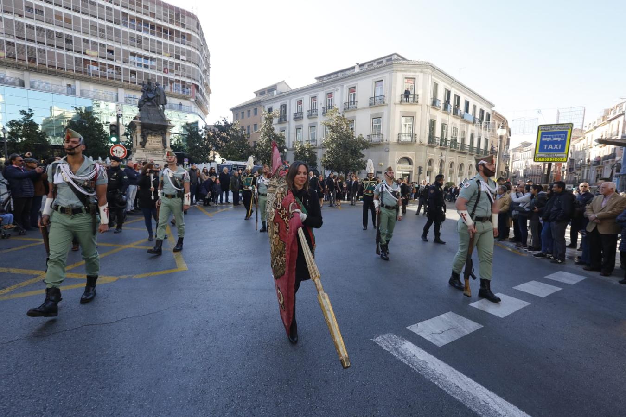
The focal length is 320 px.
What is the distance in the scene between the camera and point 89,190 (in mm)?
3793

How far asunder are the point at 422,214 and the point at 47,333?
49.3ft

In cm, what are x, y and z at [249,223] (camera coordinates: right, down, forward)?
(-204, 49, 1017)

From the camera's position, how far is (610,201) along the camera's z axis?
20.2 ft

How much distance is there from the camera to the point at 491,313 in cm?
405

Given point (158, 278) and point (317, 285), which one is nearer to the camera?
point (317, 285)

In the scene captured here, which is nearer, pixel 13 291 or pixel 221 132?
pixel 13 291

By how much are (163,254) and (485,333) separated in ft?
18.2

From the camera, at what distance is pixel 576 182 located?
65625 mm

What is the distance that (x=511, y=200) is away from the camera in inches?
355

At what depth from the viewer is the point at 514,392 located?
2.53 meters

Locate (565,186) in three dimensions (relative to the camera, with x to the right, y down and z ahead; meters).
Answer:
(5.77, -0.49, 7.21)

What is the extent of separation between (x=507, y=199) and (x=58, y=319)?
1024 cm

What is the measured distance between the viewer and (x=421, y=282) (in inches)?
200

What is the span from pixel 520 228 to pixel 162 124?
15.6 meters

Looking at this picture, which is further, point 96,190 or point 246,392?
point 96,190

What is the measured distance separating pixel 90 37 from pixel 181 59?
475 inches

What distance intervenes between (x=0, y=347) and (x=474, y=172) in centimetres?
4881

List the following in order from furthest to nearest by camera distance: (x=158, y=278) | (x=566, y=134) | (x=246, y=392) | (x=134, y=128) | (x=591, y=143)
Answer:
(x=591, y=143) → (x=134, y=128) → (x=566, y=134) → (x=158, y=278) → (x=246, y=392)

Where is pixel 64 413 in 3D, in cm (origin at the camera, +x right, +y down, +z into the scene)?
(-167, 138, 212)

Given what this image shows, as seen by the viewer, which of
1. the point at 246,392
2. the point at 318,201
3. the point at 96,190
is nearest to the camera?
the point at 246,392

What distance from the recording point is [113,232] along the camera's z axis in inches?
319

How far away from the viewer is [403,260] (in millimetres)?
6477
